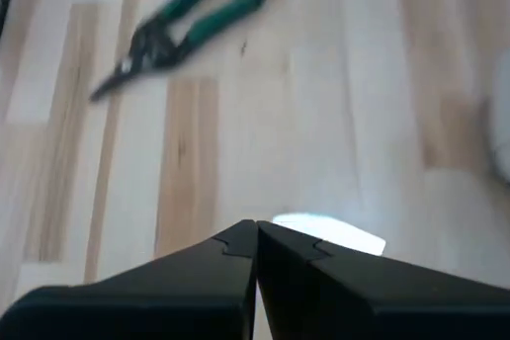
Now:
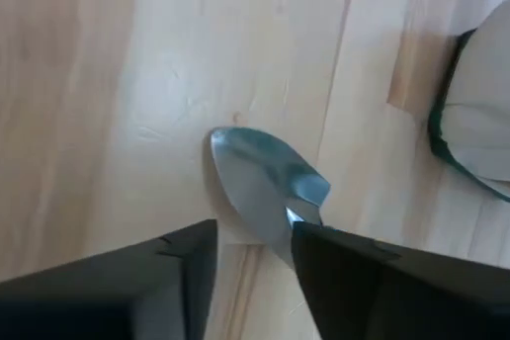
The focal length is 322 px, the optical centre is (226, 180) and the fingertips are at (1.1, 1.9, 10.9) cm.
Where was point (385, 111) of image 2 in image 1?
[427, 176]
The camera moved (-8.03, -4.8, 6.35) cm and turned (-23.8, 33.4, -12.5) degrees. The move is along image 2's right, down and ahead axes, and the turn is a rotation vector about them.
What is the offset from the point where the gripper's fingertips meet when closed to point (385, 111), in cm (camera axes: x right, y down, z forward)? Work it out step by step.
Match in image 1: (427, 176)
Lens distortion: small
With the camera's turn undone = (427, 176) rotated by (23.8, -33.4, 12.5) degrees = (234, 65)
Shift in x = 234 - 385 = -151 px
Pixels from centre = 234 - 226 = 8 px
Depth = (focal length · move right - pixels from centre · move ahead) / shift = (322 · (-8.03) - 8 · 6.35) / (-151) = (-2585.66 - 50.8) / (-151) = -2636.46 / (-151) = 17.5 cm
Right of the camera = (x - centre x) · depth / focal length = (385 - 226) · 17.5 / 322 = 8.6 cm
Down from the camera = (y - centre y) · depth / focal length = (111 - 180) · 17.5 / 322 = -3.8 cm
Offset = (right, down, depth) - fingertips = (8.6, -3.8, 17.5) - (1.1, 1.9, 10.9) = (7.5, -5.7, 6.6) cm
Would the fingertips close on that exact spot? no
